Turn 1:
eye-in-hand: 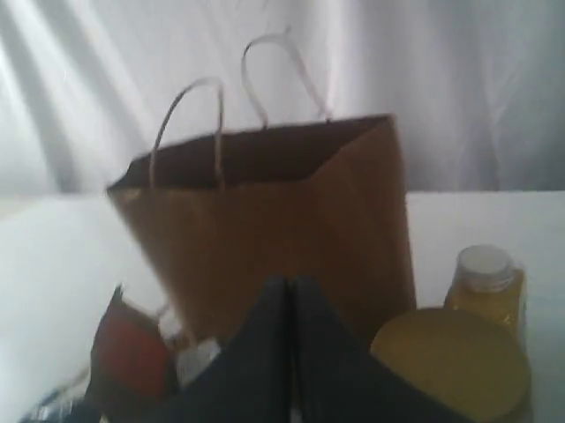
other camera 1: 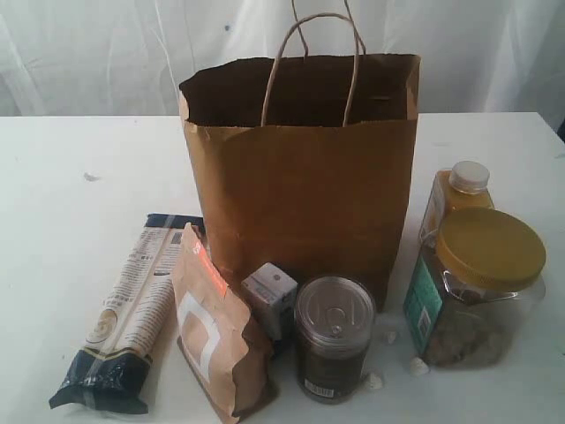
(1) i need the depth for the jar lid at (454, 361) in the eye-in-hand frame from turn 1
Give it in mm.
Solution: 272 mm.
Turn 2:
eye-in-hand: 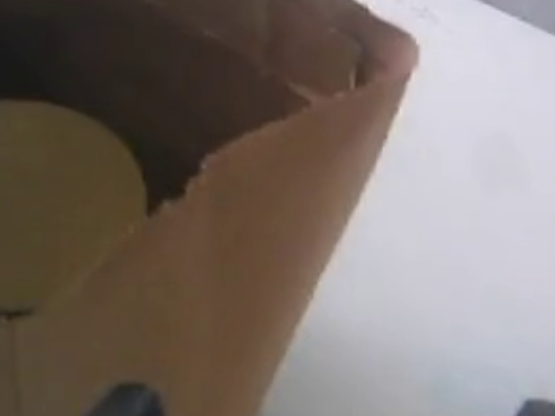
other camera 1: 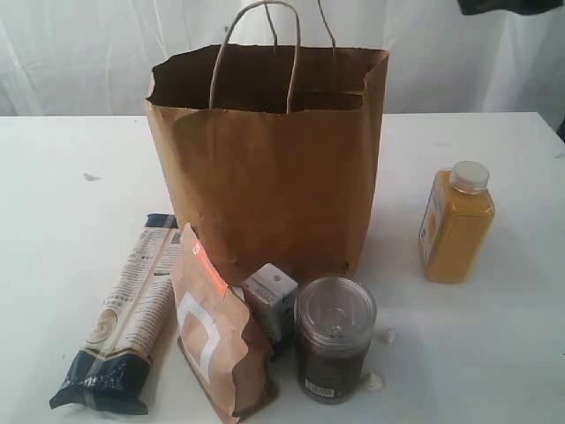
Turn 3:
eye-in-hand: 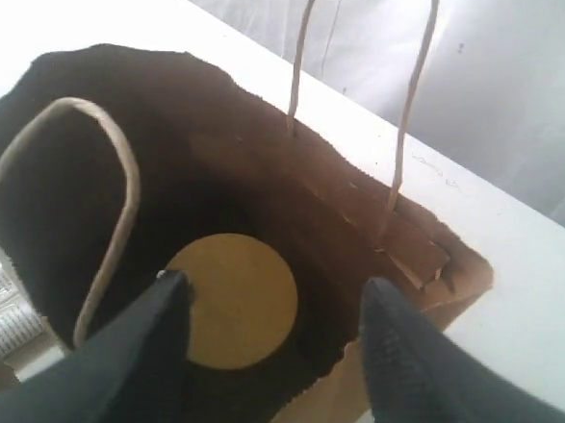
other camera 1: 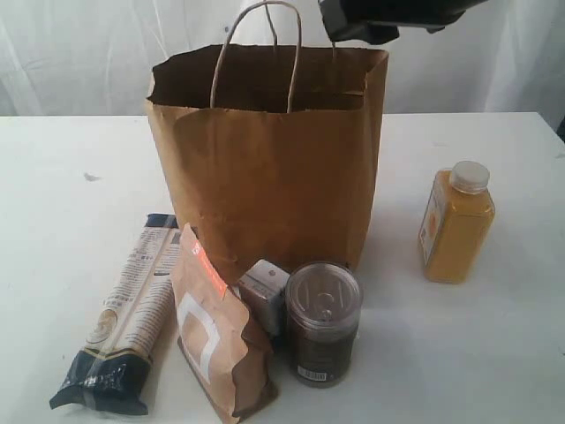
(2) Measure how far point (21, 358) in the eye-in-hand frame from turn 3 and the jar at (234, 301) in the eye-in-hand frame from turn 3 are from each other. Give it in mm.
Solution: 235 mm.
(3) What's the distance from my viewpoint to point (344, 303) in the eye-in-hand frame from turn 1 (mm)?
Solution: 373 mm.
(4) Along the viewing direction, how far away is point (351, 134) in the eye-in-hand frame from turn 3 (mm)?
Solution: 613 mm.
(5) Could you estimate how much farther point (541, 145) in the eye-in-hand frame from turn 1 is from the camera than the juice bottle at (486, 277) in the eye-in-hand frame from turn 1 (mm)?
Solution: 389 mm.
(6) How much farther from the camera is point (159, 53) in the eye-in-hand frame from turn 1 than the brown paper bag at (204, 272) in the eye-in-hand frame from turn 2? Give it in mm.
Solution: 648 mm.
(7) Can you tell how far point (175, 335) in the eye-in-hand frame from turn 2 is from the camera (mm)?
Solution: 306 mm.
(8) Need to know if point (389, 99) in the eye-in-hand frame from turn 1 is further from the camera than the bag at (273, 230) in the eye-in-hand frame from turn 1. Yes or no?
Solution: Yes.
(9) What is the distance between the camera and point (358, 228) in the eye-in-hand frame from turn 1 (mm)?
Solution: 357 mm.
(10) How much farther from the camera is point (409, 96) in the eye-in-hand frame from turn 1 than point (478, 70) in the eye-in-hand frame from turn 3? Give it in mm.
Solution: 181 mm.
